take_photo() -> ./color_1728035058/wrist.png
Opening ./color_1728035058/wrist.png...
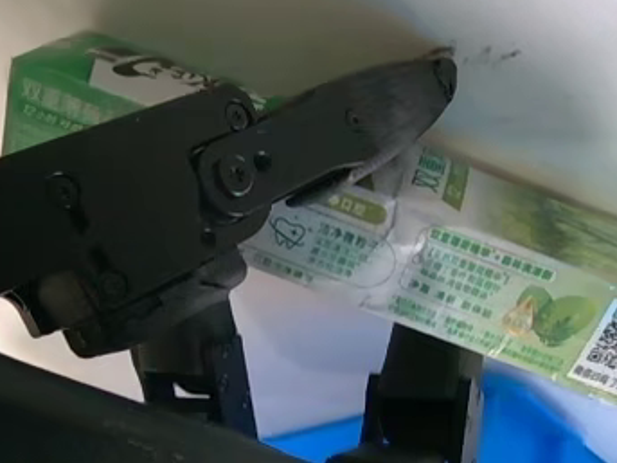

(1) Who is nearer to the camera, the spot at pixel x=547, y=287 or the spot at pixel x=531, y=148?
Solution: The spot at pixel x=547, y=287.
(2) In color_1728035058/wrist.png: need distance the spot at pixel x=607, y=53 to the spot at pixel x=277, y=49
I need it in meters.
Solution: Just about 0.062 metres.
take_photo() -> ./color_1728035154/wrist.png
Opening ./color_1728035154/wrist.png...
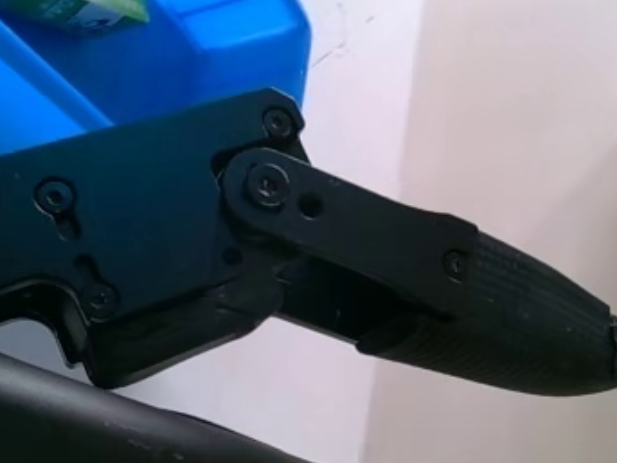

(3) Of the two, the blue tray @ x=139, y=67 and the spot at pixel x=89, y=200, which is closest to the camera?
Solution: The nearer one is the spot at pixel x=89, y=200.
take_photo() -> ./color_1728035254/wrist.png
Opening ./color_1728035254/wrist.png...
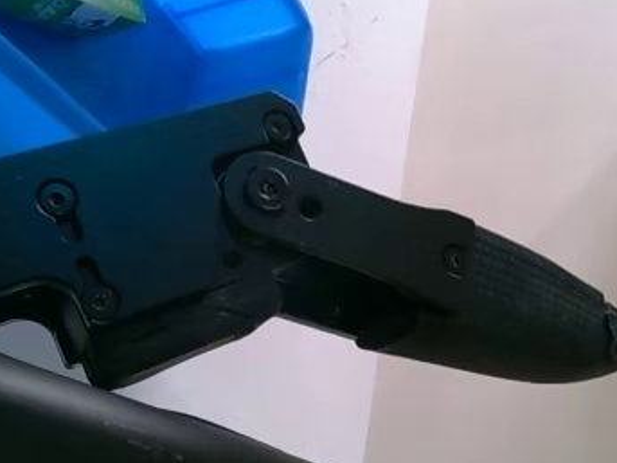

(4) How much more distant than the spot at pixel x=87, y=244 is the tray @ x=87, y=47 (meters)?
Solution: Just about 0.243 metres.
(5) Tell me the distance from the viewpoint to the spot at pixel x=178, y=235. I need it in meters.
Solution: Approximately 0.085 metres.
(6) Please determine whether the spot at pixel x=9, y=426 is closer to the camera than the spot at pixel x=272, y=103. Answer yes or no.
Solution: yes
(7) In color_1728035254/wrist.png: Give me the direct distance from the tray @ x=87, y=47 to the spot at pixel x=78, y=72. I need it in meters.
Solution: Looks like 0.014 metres.
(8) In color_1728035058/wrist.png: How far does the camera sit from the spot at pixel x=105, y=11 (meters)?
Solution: 0.152 metres from the camera.
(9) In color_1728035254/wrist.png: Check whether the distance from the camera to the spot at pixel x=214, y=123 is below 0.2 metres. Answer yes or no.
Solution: yes
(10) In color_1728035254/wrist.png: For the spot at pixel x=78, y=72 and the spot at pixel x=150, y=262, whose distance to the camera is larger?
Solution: That would be the spot at pixel x=78, y=72.
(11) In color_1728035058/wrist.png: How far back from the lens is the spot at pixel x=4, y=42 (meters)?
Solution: Approximately 0.164 metres.
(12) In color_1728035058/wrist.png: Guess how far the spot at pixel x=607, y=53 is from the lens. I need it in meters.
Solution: About 0.128 metres from the camera.
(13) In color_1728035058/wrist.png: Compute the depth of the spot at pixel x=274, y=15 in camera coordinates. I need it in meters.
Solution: Around 0.142 metres.
